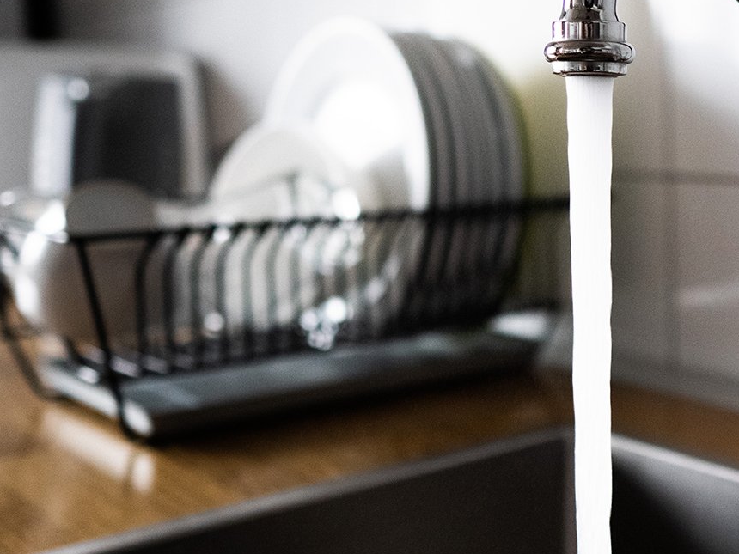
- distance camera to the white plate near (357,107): 1.37m.
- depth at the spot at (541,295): 1.38m.
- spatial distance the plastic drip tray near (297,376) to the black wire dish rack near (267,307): 0.08m.
